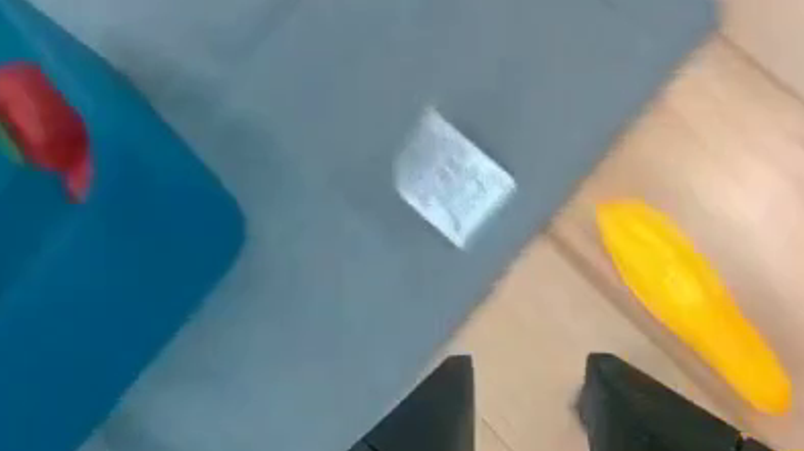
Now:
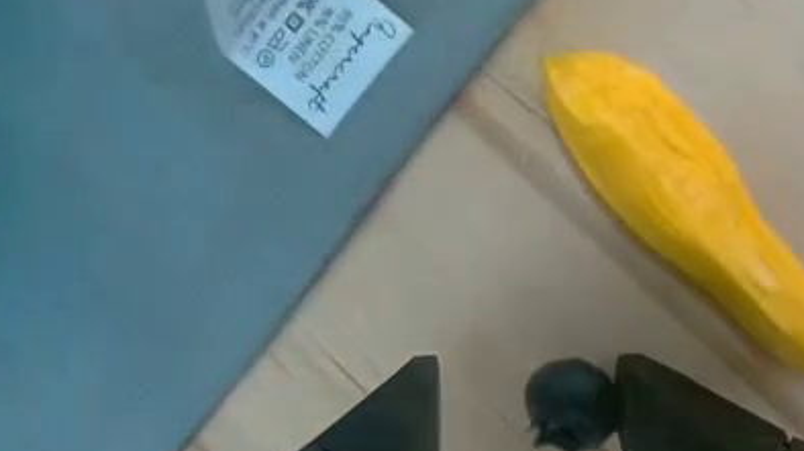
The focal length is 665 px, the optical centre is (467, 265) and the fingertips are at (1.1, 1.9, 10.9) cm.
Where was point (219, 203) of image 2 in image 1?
[390, 287]
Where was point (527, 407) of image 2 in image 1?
[582, 427]
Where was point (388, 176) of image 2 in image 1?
[500, 273]
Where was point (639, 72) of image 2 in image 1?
[656, 212]
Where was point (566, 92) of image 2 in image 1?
[610, 225]
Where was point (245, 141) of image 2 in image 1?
[409, 249]
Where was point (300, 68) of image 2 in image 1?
[446, 204]
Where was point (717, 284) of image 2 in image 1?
[709, 351]
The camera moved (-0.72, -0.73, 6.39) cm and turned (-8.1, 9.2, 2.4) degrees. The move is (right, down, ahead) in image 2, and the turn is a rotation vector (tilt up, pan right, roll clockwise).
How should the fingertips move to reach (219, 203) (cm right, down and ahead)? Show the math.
Same point in image 1: (390, 287)
Lens distortion: small
Corrected for the turn = (390, 287) rotated by (8.1, -9.2, -2.4) degrees = (277, 197)
Parallax in x = 277 − 219 = 58 px
Pixels from centre = 277 − 467 = -190 px
Depth = (focal length × move right − pixels from centre × move ahead) ÷ parallax = (665 × (-0.72) − (-190) × 6.39) ÷ 58 = (-478.8 − (-1214.1)) ÷ 58 = 735.3 ÷ 58 = 12.7 cm
Right of the camera = (x − centre x) × depth ÷ focal length = (219 − 467) × 12.7 ÷ 665 = -4.7 cm
Down from the camera = (y − centre y) × depth ÷ focal length = (203 − 265) × 12.7 ÷ 665 = -1.2 cm
From the fingertips = (right, down, depth) − fingertips = (-4.7, -1.2, 12.7) − (1.1, 1.9, 10.9) = (-5.8, -3.1, 1.8) cm
Would the fingertips close on that exact spot? no
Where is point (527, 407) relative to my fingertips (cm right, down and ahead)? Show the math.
Same point in image 1: (582, 427)
Lens distortion: small
Corrected for the turn = (582, 427) rotated by (8.1, -9.2, -2.4) degrees = (477, 326)
Parallax in y = 326 − 407 = -81 px
Pixels from centre = 326 − 265 = 61 px
Depth = (focal length × move down − pixels from centre × move ahead) ÷ parallax = (665 × (-0.73) − 61 × 6.39) ÷ (-81) = (-485.45 − 389.79) ÷ (-81) = -875.24 ÷ (-81) = 10.8 cm
Right of the camera = (x − centre x) × depth ÷ focal length = (527 − 467) × 10.8 ÷ 665 = 1.0 cm
Down from the camera = (y − centre y) × depth ÷ focal length = (407 − 265) × 10.8 ÷ 665 = 2.3 cm
From the fingertips = (right, down, depth) − fingertips = (1.0, 2.3, 10.8) − (1.1, 1.9, 10.9) = (-0.1, 0.4, -0.1) cm
Would the fingertips close on that exact spot? yes
